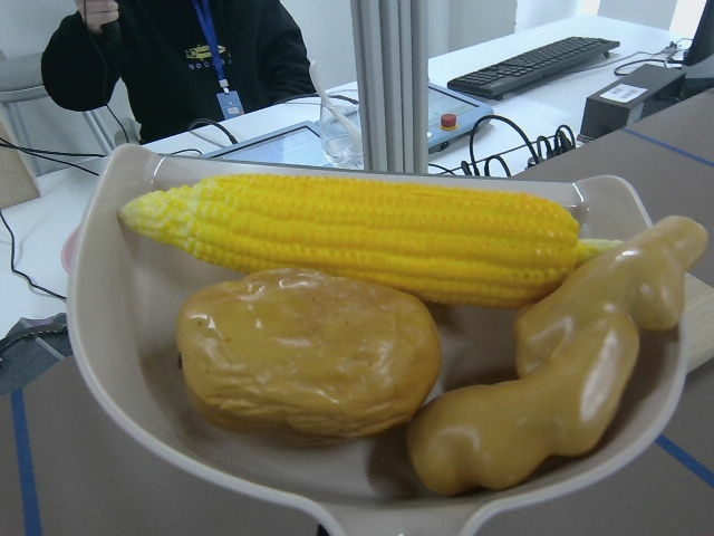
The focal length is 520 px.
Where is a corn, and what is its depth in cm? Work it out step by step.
Location: (447, 245)
Opposite edges: (119, 214), (581, 257)
Apparent span = √((581 − 119)² + (257 − 214)²) = 464 px
Actual span ≈ 17.0 cm
Depth = focal length × actual span ÷ apparent span = 520 × 17.0 ÷ 464 = 19.1 cm
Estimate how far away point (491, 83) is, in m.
1.110
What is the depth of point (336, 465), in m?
0.175
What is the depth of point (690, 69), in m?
0.943
